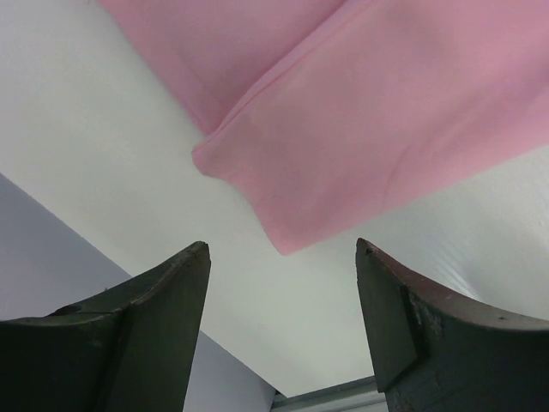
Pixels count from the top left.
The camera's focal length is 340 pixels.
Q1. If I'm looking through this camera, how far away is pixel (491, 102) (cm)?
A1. Maybe 15.9 cm.

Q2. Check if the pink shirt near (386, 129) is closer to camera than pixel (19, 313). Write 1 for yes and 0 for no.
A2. 1

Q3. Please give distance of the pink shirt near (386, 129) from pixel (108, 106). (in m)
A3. The distance is about 0.174 m.

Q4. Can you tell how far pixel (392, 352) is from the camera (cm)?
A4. Close to 9.8 cm.

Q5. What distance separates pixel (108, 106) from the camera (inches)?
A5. Roughly 8.5 in from the viewpoint.

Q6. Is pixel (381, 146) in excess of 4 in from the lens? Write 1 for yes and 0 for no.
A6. 1

